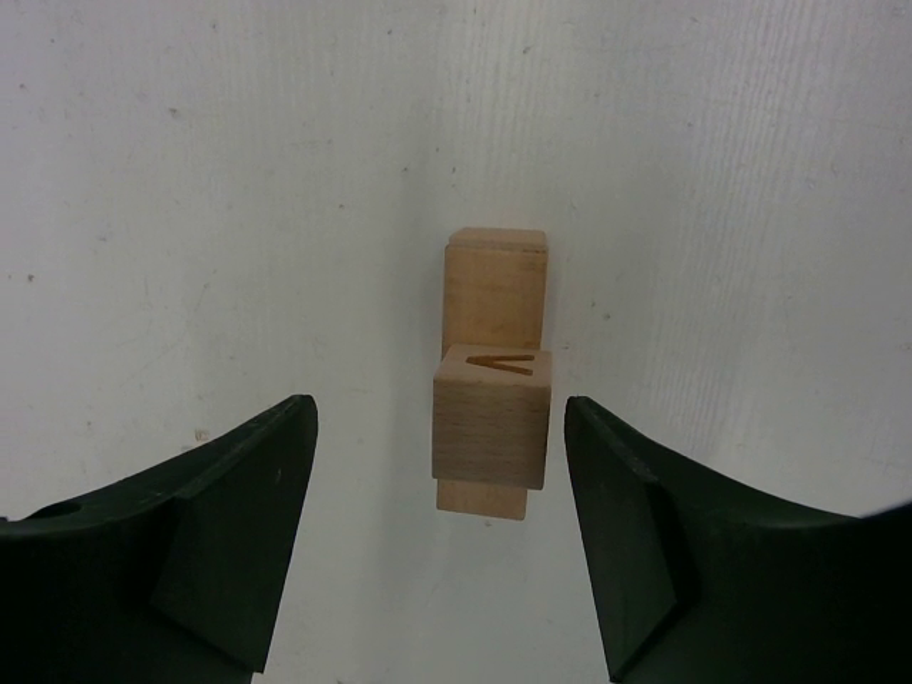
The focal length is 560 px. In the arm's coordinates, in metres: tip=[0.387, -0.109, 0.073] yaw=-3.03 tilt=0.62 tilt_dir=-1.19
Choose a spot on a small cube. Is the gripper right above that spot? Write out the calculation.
Small cube: pixel (492, 415)
Spot straight below the gripper: (434, 438)
Error right in the image ≈ 0.015 m
Error up in the image ≈ 0.008 m
Image right, in the arm's axes = (cos(yaw), sin(yaw)) = (cos(-3.03), sin(-3.03)) = (-0.994, -0.111)
Image up, in the arm's axes = (-sin(yaw), cos(yaw)) = (0.111, -0.994)
Move = error right × image right + error up × image up = 0.015 × (-0.994, -0.111) + 0.008 × (0.111, -0.994) = (-0.014, -0.010) m
Target = tip + move = (0.387, -0.109) + (-0.014, -0.010) = (0.373, -0.119) m
Distance to move = √((-0.014)² + (-0.010)²) = 0.017 m
Lined up (within 0.02 m)? 0.017 < 0.02, so yes
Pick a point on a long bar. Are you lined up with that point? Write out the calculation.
Long bar: pixel (496, 282)
Spot straight below the gripper: (434, 438)
Error right in the image ≈ 0.012 m
Error up in the image ≈ 0.039 m
Image right, in the arm's axes = (cos(yaw), sin(yaw)) = (cos(-3.03), sin(-3.03)) = (-0.994, -0.111)
Image up, in the arm's axes = (-sin(yaw), cos(yaw)) = (0.111, -0.994)
Move = error right × image right + error up × image up = 0.012 × (-0.994, -0.111) + 0.039 × (0.111, -0.994) = (-0.008, -0.040) m
Target = tip + move = (0.387, -0.109) + (-0.008, -0.040) = (0.379, -0.149) m
Distance to move = √((-0.008)² + (-0.040)²) = 0.041 m
Lined up (within 0.02 m)? 0.041 ≥ 0.02, so no
